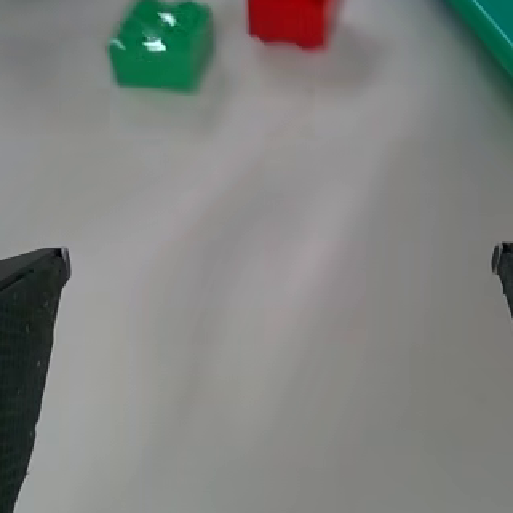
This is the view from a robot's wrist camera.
**Question:** To centre the green block at (162, 43) by extending the frame, which side should I extend, right or left?
**Answer:** left

**Question:** A person stands in front of the camera, facing it. Which of their hands, right or left, is nearer to the green block at (162, 43)?
**Answer:** right

